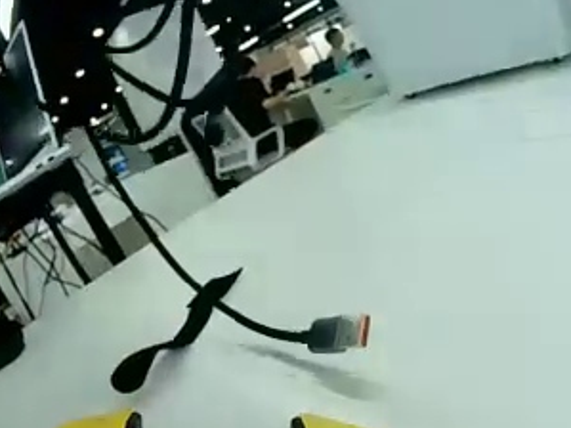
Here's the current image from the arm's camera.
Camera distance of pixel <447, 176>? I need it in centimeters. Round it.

~31 centimeters

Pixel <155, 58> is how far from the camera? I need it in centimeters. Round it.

~466 centimeters

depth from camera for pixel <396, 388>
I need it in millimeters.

~143 millimeters

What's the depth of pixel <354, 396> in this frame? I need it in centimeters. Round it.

~15 centimeters

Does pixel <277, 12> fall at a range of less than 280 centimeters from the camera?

No

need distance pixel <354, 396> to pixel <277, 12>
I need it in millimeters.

~5950 millimeters

